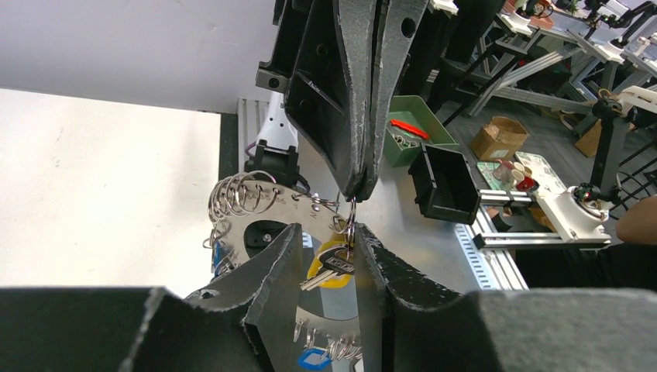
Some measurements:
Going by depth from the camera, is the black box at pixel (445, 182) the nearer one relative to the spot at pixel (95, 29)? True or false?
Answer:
false
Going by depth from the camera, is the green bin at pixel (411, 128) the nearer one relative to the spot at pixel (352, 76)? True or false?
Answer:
false
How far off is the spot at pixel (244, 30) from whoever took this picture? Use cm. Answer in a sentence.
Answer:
Measured from the camera, the spot at pixel (244, 30) is 68.2 cm away.
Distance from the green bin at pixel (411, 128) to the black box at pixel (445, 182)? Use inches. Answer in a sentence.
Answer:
Between the black box at pixel (445, 182) and the green bin at pixel (411, 128), the distance is 7.8 in.
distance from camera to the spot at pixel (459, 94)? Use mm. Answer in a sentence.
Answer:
The spot at pixel (459, 94) sits 1899 mm from the camera.
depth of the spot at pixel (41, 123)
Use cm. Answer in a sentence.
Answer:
The z-distance from the camera to the spot at pixel (41, 123) is 59.6 cm.
